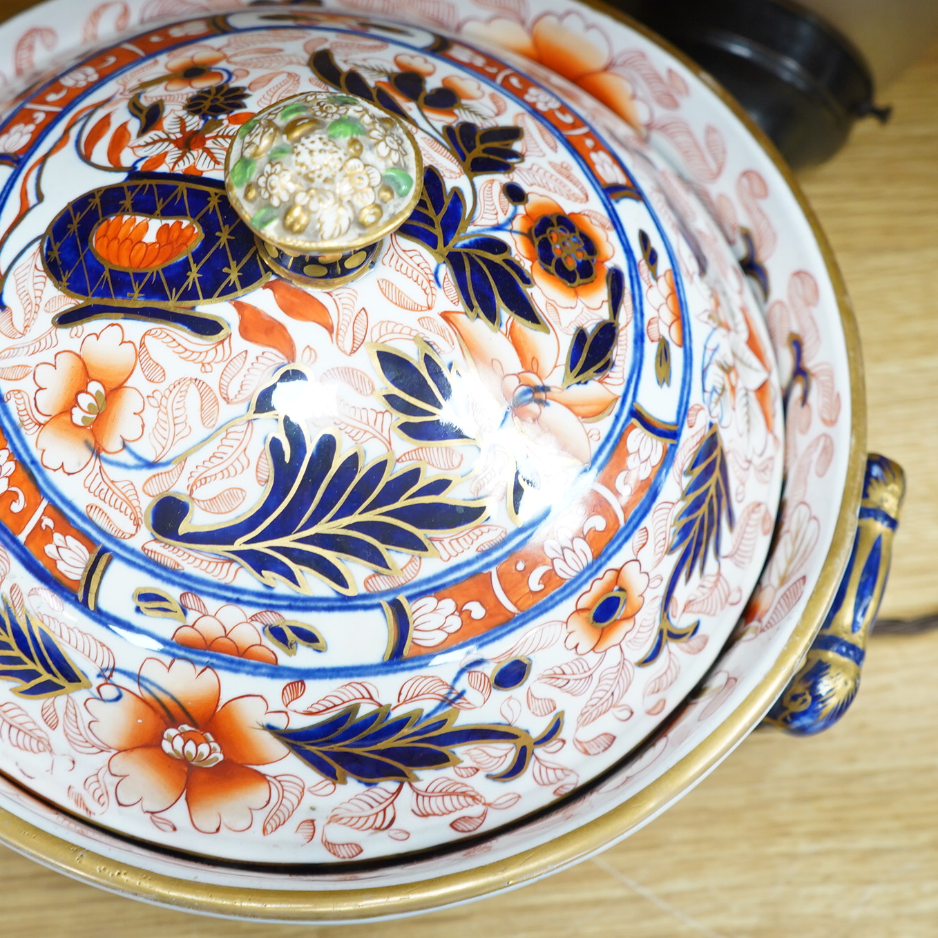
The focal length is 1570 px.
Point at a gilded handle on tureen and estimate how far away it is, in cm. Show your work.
Location: (847, 610)
Opposite edges: (805, 733), (896, 463)
Size in pixels = √((896 − 805)² + (733 − 463)²) = 285 px
True size ≈ 7.1 cm
Depth = focal length × true size ÷ size in pixels = 1570 × 7.1 ÷ 285 = 39.1 cm
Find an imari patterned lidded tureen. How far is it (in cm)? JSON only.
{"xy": [307, 428], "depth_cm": 34.0}
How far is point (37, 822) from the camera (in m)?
0.355
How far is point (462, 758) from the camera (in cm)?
35.9
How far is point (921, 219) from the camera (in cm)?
56.9
